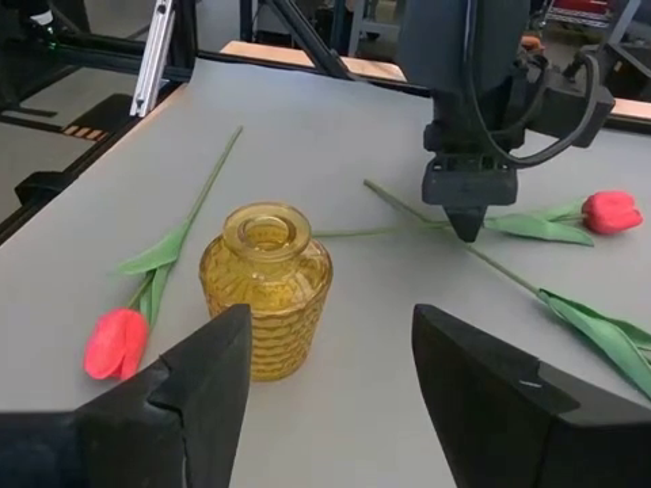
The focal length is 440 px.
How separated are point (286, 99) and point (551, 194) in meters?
0.323

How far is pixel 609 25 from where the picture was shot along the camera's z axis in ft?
9.009

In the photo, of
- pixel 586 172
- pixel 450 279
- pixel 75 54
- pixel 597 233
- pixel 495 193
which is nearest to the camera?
pixel 495 193

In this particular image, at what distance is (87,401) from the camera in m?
0.242

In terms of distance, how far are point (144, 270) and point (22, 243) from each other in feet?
0.385

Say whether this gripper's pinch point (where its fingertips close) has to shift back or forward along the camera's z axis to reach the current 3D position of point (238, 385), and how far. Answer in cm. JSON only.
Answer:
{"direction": "back", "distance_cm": 2.2}

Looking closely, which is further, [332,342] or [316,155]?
[316,155]

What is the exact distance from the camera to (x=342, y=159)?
46.9cm

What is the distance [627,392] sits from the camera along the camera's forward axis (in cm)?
29.4

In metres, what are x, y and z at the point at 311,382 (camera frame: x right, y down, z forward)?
(-0.009, 0.086, 0.271)

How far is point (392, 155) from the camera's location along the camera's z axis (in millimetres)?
485

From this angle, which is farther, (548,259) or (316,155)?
(316,155)

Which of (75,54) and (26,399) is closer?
(26,399)

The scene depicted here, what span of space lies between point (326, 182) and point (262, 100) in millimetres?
185

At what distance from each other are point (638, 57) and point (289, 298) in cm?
235.3

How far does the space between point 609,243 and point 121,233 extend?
16.74 inches

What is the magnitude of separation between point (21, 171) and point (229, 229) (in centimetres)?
193.0

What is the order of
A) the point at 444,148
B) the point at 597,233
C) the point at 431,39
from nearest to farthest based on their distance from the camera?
the point at 431,39
the point at 444,148
the point at 597,233

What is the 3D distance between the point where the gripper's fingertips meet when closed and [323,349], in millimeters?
187

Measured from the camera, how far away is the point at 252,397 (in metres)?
0.258

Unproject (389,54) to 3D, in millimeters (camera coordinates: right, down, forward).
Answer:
(415, -1235, 2898)

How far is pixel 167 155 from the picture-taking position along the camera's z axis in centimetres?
44.2

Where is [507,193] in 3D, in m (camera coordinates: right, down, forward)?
(0.109, -0.031, 0.272)

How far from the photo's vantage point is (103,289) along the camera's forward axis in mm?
304

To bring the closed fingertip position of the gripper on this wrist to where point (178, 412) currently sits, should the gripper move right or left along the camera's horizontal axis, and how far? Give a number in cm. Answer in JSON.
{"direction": "left", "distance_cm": 2.2}

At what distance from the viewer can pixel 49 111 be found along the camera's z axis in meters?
2.102

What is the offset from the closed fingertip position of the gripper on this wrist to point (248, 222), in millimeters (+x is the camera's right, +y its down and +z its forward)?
(-42, -30, 116)
